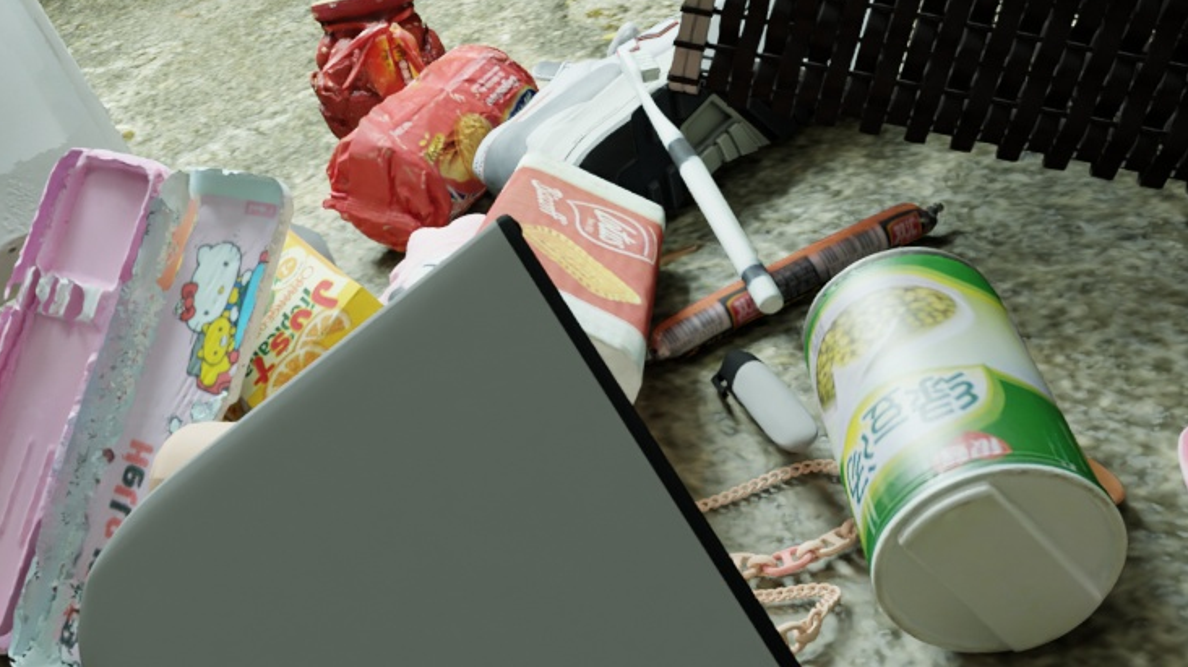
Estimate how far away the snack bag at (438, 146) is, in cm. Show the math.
Edges: (352, 225), (519, 64)
True size across the line of sight ≈ 13.4 cm
Size in the image = sqrt((519 - 352)^2 + (225 - 64)^2) = 232 px
Focal length ≈ 1490 px
Distance from the camera = focal length * true size / size in the image = 1490 * 13.4 / 232 = 86.1 cm
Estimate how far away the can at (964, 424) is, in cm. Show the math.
Edges: (852, 264), (1044, 644)
True size across the line of sight ≈ 12.9 cm
Size in the image = sqrt((1044 - 852)^2 + (644 - 264)^2) = 426 px
Distance from the camera = focal length * true size / size in the image = 1490 * 12.9 / 426 = 45.1 cm
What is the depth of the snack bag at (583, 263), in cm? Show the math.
Edges: (494, 199), (642, 378)
True size across the line of sight ≈ 9.4 cm
Size in the image = sqrt((642 - 494)^2 + (378 - 199)^2) = 232 px
Distance from the camera = focal length * true size / size in the image = 1490 * 9.4 / 232 = 60.4 cm
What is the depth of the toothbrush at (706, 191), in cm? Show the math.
Edges: (616, 41), (776, 312)
True size across the line of sight ≈ 14.2 cm
Size in the image = sqrt((776 - 616)^2 + (312 - 41)^2) = 315 px
Distance from the camera = focal length * true size / size in the image = 1490 * 14.2 / 315 = 67.2 cm
